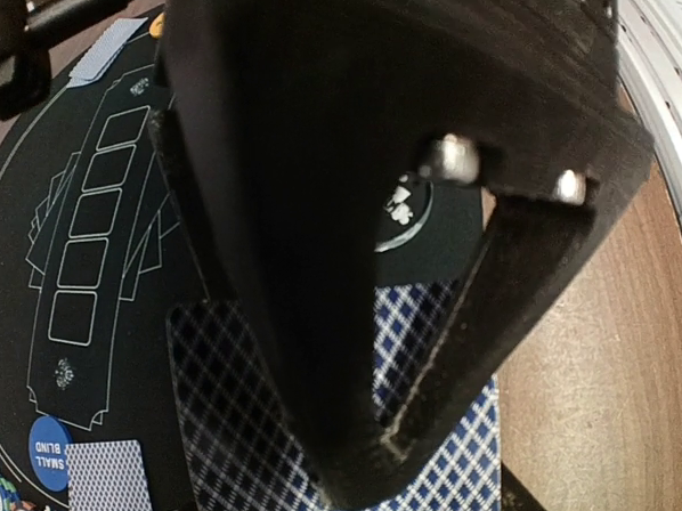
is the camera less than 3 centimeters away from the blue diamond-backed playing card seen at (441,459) No
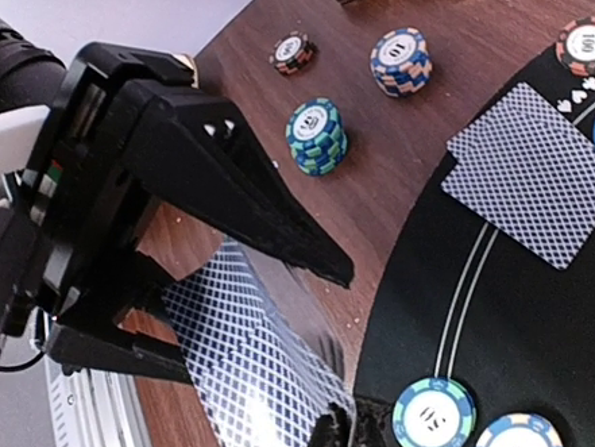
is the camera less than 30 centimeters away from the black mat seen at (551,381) Yes
